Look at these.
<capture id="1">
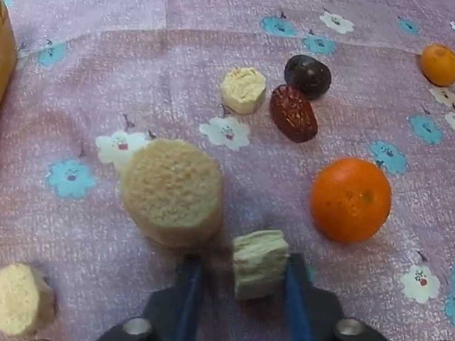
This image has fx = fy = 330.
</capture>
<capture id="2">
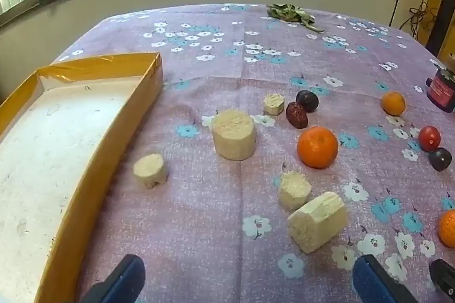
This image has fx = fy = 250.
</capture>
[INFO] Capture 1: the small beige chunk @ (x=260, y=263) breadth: 2.0 cm
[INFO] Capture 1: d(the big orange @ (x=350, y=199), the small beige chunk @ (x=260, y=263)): 4.2 cm
